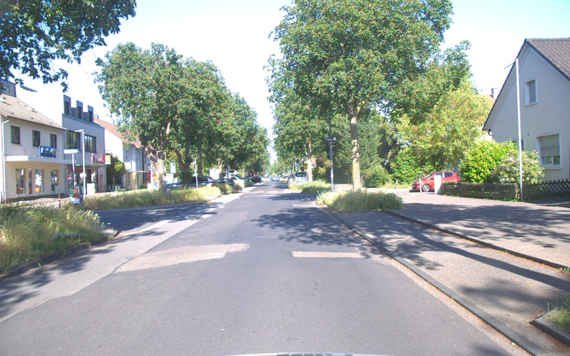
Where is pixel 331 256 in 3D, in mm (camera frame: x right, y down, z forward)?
(804, 1510, 9323)

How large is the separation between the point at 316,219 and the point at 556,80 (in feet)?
40.4

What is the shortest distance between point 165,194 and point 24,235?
20.1 metres

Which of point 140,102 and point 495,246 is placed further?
point 140,102

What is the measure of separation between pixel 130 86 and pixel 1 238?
21.4 meters

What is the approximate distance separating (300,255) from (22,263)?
211 inches

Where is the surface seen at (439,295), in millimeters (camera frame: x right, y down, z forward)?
(1989, 1528, 6371)

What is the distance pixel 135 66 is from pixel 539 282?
32097 mm

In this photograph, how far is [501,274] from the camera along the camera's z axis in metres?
7.16

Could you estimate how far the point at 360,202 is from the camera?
66.0 feet

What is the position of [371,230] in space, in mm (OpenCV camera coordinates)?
(2298, 1478, 13515)

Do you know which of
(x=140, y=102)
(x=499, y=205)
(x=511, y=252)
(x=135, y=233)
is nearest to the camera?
(x=511, y=252)

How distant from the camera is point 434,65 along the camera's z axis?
21434mm

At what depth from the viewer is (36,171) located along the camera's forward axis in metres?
39.6

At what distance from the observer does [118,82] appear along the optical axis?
95.4 ft

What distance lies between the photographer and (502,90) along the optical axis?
991 inches

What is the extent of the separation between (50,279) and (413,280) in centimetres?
603

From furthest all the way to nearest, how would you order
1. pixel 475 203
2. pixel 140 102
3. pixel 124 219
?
pixel 140 102 > pixel 124 219 > pixel 475 203

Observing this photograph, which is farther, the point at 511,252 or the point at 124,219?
the point at 124,219

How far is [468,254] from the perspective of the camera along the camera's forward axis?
9.05 m

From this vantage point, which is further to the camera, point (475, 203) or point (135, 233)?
point (475, 203)

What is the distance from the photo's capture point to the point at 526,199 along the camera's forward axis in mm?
18310

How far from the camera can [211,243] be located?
11.2 m
